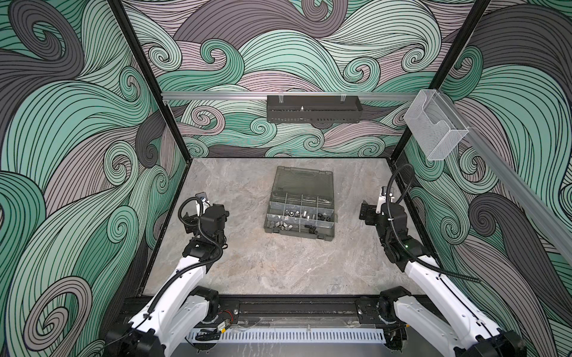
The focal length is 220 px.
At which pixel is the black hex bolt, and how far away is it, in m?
(312, 230), 0.934 m
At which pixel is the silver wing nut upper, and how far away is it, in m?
(283, 225), 0.955 m
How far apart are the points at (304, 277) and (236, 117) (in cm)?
78.9
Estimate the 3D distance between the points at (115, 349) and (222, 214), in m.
0.33
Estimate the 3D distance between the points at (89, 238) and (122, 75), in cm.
55.7
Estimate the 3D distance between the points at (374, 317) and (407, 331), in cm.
10.7
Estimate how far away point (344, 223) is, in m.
0.98
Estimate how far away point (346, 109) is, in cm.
96.7
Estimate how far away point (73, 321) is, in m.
0.59
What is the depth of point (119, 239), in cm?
75.9
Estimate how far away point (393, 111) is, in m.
1.05
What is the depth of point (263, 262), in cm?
86.6
